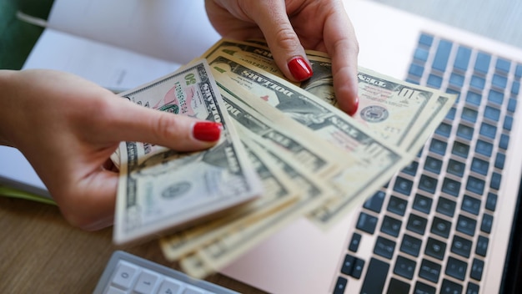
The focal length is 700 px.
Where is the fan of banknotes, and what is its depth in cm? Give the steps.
Location: (264, 152)
Opposite edges: (117, 200), (454, 97)
Apparent span = √((454 - 117)² + (200 - 97)²) = 352 px
True span ≈ 22.0 cm
Depth = focal length · true span / apparent span = 700 · 22.0 / 352 = 43.8 cm
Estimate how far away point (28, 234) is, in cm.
53.1
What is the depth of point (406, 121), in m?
0.467
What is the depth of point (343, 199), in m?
0.409
